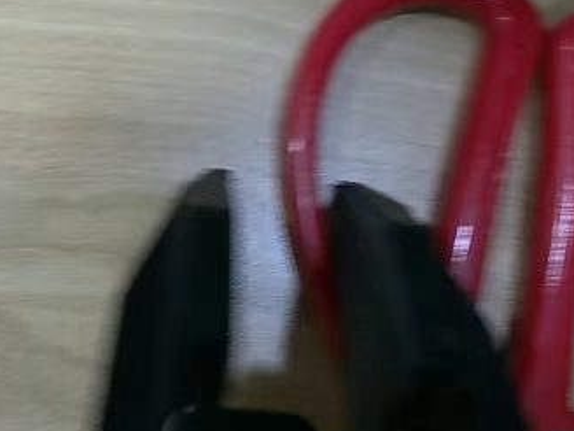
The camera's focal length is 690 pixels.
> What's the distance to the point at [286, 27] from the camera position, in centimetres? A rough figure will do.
14
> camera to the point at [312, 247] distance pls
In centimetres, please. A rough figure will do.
13
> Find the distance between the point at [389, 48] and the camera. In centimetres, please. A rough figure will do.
14
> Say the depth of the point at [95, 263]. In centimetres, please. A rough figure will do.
13
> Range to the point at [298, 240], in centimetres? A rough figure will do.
13
